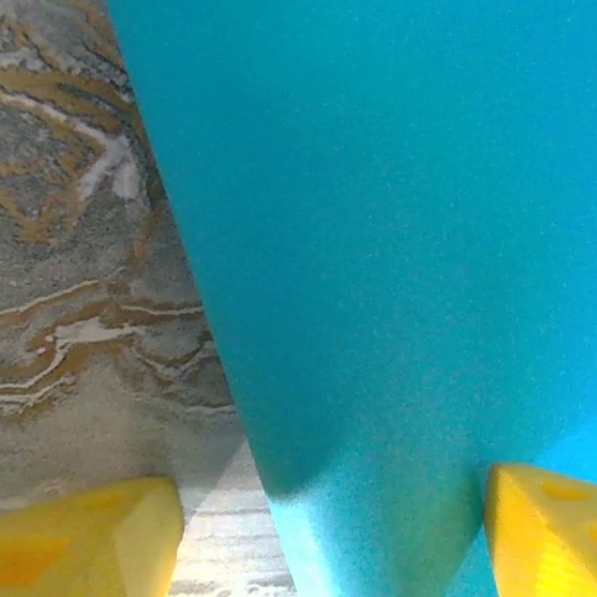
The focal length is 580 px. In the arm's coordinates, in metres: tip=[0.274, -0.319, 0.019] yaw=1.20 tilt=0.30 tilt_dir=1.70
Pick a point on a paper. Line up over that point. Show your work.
Paper: pixel (455, 223)
Spot straight below the gripper: (324, 497)
Error right in the picture ≈ 0.019 m
Error up in the picture ≈ 0.044 m
Picture right, in the arm's axes = (cos(yaw), sin(yaw)) = (cos(1.20), sin(1.20)) = (0.362, 0.932)
Picture up, in the arm's axes = (-sin(yaw), cos(yaw)) = (-0.932, 0.362)
Move = error right * picture right + error up * picture up = 0.019 * (0.362, 0.932) + 0.044 * (-0.932, 0.362) = (-0.034, 0.034) m
New position = tip + move = (0.274, -0.319) + (-0.034, 0.034) = (0.240, -0.285) m
Distance to move = sqrt((-0.034)^2 + 0.034^2) = 0.048 m
Lined up before moving (within 0.02 m)? 0.048 >= 0.02, so no
